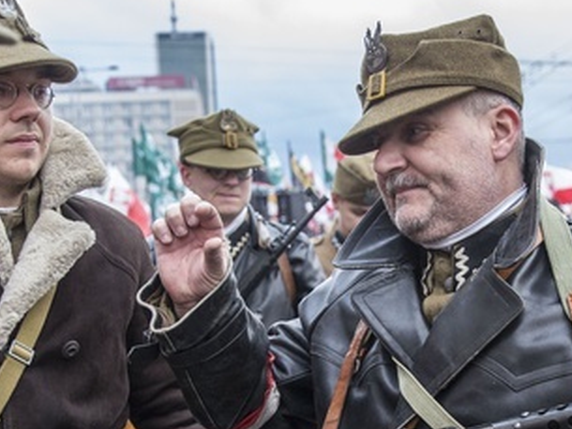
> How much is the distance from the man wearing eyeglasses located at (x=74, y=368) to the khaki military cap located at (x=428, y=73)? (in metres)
0.71 meters.
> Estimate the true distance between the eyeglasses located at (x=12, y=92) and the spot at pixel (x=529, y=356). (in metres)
0.95 meters.
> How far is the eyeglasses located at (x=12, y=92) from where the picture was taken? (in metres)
2.30 meters.
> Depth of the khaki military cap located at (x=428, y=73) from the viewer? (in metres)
2.15 meters.
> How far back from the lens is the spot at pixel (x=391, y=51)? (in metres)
2.19 meters.
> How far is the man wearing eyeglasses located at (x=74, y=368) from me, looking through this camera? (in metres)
2.22 meters.
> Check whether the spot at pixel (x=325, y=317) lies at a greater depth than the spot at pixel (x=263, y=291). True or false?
False.
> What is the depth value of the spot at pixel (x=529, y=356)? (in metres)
2.05 meters.
